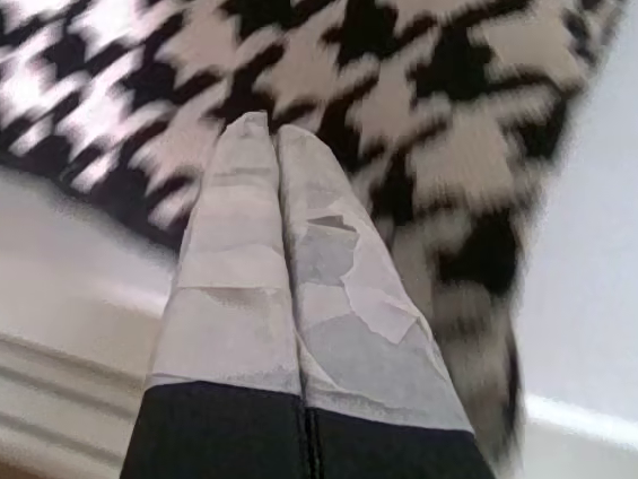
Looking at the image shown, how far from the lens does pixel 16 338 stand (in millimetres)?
669

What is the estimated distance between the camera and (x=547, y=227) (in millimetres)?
187

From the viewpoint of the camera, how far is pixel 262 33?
177 mm

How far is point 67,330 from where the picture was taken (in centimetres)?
66.4

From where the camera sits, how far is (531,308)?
18.1 centimetres

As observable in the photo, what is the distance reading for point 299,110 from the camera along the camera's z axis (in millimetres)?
175

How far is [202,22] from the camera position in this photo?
179 millimetres

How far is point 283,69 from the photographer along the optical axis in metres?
0.177
